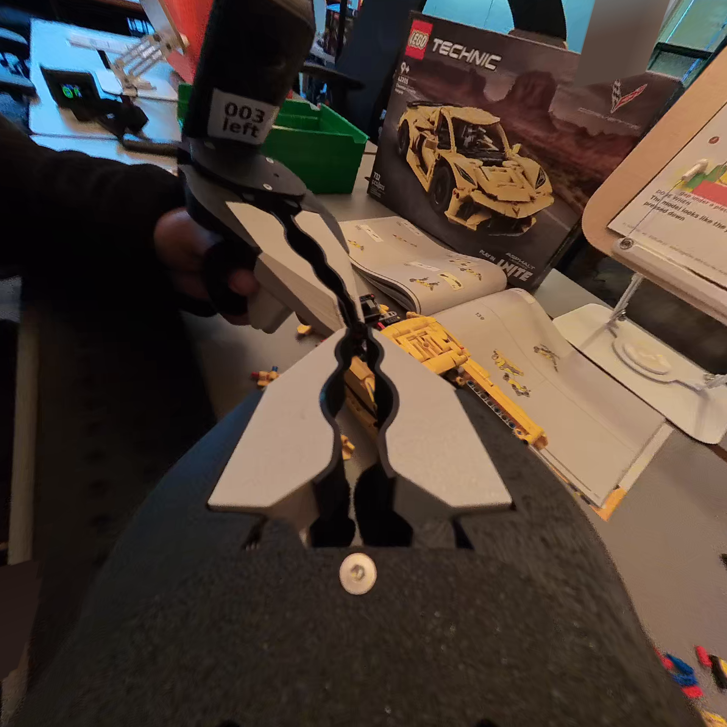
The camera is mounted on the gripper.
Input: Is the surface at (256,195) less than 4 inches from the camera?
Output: No.
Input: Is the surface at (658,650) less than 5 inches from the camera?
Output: No.
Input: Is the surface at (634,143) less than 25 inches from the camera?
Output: Yes.
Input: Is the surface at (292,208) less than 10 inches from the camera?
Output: Yes.
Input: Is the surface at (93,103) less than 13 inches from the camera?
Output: No.
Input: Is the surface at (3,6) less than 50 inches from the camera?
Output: No.
